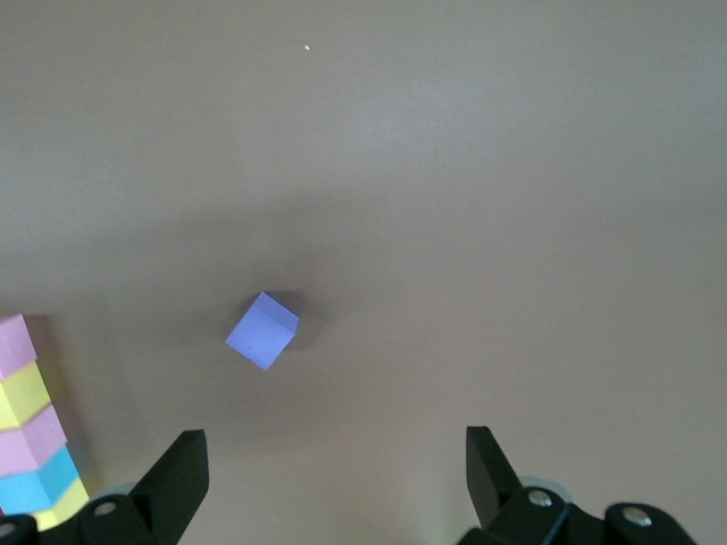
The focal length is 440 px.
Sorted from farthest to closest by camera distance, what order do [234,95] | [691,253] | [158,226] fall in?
[691,253]
[158,226]
[234,95]

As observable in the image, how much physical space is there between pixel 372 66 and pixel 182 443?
18.86 inches

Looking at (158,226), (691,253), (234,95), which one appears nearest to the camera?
(234,95)

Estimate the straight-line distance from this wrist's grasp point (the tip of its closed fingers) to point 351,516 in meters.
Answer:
0.586

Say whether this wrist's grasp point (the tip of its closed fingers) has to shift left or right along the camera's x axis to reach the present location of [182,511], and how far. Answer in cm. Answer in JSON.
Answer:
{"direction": "left", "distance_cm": 4.4}

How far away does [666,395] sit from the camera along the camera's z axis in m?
0.633

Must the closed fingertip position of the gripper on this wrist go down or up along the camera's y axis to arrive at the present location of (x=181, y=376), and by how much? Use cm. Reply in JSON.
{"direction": "down", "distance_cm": 8.0}

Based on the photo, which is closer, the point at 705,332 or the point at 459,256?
the point at 459,256

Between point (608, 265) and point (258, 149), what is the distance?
47.4 cm

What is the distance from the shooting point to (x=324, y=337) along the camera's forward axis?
23.16 inches

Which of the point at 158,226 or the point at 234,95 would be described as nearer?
the point at 234,95

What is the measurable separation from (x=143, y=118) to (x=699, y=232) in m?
0.714

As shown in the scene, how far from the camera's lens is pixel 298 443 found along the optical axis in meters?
0.627

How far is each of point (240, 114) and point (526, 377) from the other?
1.678 ft

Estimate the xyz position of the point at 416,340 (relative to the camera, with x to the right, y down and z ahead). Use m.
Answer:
(0.068, 0.090, 0.595)

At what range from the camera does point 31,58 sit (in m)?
0.490

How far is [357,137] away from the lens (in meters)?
0.527

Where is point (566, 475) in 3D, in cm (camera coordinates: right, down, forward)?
(30.4, 30.6, 66.1)

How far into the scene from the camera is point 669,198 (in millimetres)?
561

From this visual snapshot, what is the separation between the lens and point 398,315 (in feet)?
1.919

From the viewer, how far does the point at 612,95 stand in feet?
1.729

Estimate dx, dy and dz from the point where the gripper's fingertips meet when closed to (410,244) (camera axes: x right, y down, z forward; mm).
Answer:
(68, -97, 398)

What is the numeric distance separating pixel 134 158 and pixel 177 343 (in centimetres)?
23.9

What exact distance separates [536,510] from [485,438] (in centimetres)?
3.7

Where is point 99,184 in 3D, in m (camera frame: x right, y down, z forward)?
(-0.322, -0.108, 0.526)

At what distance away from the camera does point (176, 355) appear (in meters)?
0.584

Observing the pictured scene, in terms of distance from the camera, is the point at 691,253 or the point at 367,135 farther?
the point at 691,253
